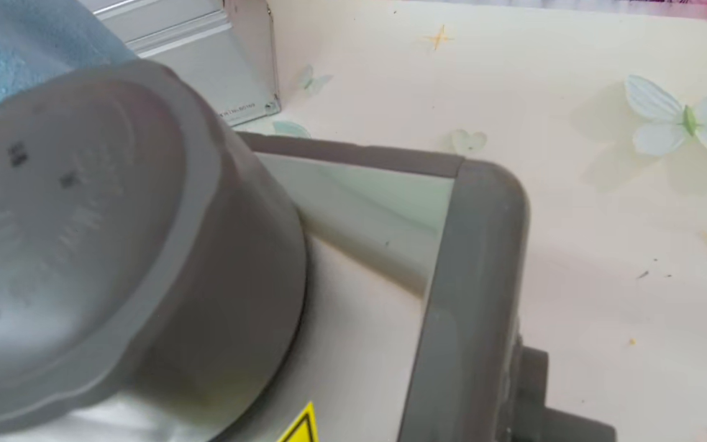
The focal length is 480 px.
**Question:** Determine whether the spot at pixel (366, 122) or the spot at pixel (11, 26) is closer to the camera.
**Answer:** The spot at pixel (11, 26)

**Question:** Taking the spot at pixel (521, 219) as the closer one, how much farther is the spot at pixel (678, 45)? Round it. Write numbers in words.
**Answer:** Thirteen inches

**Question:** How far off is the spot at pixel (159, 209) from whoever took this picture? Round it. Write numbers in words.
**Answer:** Three inches

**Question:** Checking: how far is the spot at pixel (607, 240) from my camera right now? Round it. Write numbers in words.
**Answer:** Fifteen inches

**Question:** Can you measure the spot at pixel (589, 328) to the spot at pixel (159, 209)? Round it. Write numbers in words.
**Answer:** Fourteen inches

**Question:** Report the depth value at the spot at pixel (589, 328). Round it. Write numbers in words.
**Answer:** Fourteen inches

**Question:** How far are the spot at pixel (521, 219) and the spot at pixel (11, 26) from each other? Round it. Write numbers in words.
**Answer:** Seven inches

